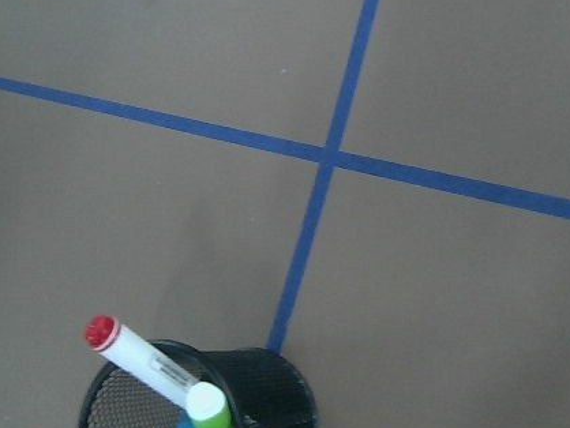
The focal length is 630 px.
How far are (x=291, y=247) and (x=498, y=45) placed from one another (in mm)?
167

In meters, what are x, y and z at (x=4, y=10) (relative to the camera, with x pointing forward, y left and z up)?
(0.532, 0.241, 0.176)

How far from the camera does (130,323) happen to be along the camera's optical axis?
1.368 ft

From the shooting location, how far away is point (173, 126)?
0.43m

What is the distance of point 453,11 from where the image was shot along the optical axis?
0.37 m

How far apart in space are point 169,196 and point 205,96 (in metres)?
0.07

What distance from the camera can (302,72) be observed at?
1.314 feet

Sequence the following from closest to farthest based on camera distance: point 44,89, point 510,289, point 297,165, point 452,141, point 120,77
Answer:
1. point 510,289
2. point 452,141
3. point 297,165
4. point 120,77
5. point 44,89

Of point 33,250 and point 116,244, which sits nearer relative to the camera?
point 116,244

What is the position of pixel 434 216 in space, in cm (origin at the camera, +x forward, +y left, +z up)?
(34.9, -8.2, -0.1)

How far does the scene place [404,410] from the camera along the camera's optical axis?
1.103ft

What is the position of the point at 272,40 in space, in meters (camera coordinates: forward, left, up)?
(0.415, 0.009, 0.116)

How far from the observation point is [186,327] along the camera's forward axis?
0.40 m

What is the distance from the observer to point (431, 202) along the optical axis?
13.80 inches

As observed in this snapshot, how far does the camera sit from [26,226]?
47.2cm

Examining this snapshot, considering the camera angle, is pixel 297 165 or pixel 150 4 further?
pixel 150 4

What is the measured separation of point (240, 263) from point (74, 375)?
0.466 feet

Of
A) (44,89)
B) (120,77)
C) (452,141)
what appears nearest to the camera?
(452,141)

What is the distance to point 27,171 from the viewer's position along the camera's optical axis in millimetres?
482

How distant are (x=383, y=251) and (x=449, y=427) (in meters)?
0.10

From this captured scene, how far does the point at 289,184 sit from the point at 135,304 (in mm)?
131

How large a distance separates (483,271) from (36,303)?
1.012 feet

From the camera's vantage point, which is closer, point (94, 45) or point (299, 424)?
point (299, 424)
